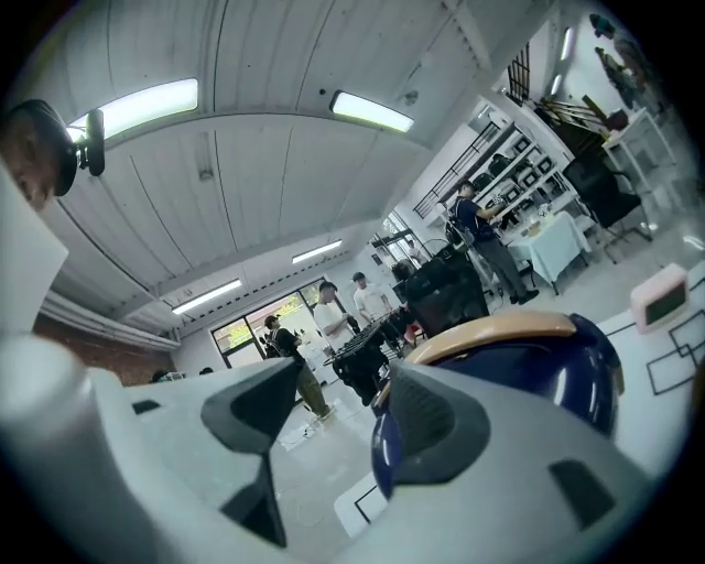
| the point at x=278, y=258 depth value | 11.0 ft |
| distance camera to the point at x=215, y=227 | 5.8 ft |
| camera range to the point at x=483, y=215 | 4.8 ft |
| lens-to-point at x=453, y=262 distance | 7.4 ft |
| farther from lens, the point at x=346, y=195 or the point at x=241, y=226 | the point at x=346, y=195 |
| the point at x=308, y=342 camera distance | 13.5 ft |
